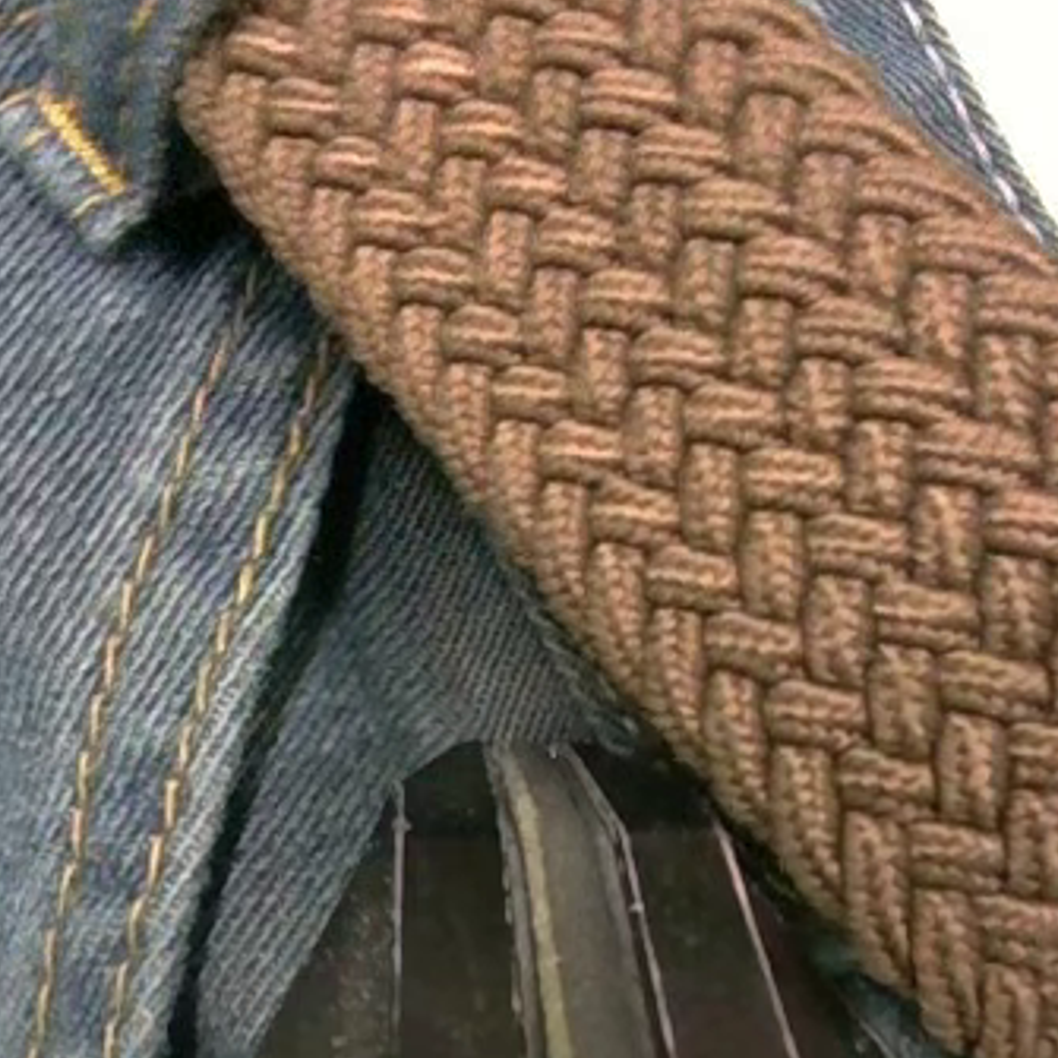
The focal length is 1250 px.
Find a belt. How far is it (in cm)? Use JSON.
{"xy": [832, 547], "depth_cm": 7.0}
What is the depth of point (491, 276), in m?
0.074
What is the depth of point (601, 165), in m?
0.074
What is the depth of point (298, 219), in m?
0.076
